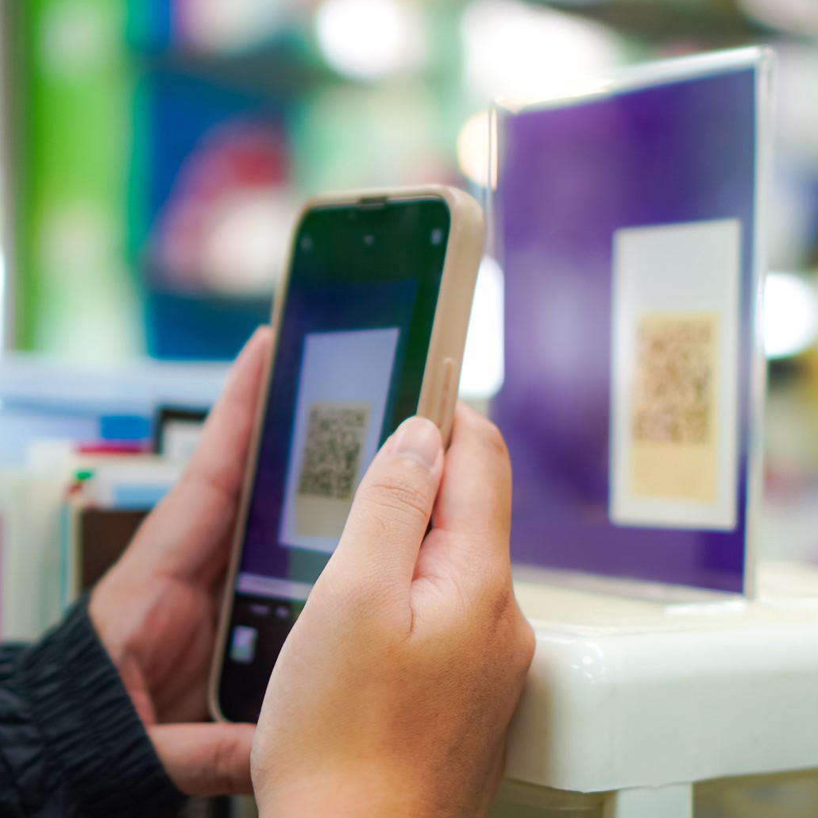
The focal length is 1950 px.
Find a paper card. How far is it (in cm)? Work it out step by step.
Pixel: (673, 376)
Edges: (671, 525), (677, 223)
Apparent span = √((677 − 671)² + (525 − 223)²) = 302 px
True span ≈ 9.9 cm
Distance = focal length × true span ÷ apparent span = 1950 × 9.9 ÷ 302 = 63.9 cm
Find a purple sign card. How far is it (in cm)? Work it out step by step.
Pixel: (634, 319)
Edges: (630, 580), (643, 67)
Apparent span = √((643 − 630)² + (580 − 67)²) = 513 px
True span ≈ 17.2 cm
Distance = focal length × true span ÷ apparent span = 1950 × 17.2 ÷ 513 = 65.4 cm
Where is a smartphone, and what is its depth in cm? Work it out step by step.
Pixel: (341, 401)
Edges: (218, 717), (433, 187)
Apparent span = √((433 − 218)² + (717 − 187)²) = 572 px
True span ≈ 17.9 cm
Distance = focal length × true span ÷ apparent span = 1950 × 17.9 ÷ 572 = 61.0 cm
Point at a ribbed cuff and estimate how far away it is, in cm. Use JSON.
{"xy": [82, 744], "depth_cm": 61.1}
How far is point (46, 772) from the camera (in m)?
0.61
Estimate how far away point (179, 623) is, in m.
0.66
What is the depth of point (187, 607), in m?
0.66
